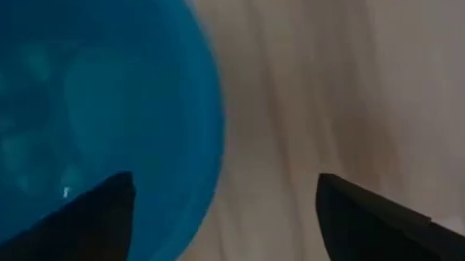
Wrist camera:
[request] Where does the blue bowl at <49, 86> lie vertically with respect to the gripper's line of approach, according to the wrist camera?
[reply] up 0.3 inches
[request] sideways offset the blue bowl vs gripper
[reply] left 3.5 inches
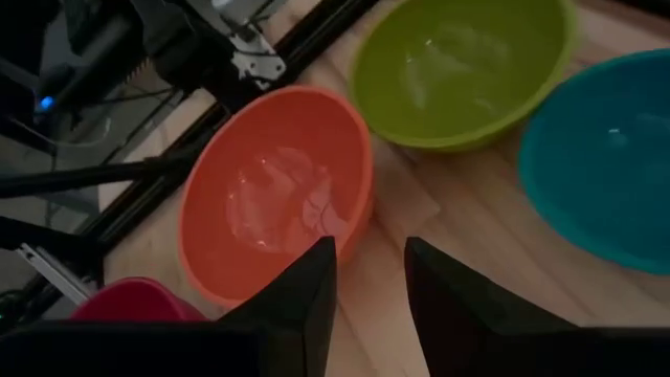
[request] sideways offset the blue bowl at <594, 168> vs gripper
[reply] right 7.3 inches
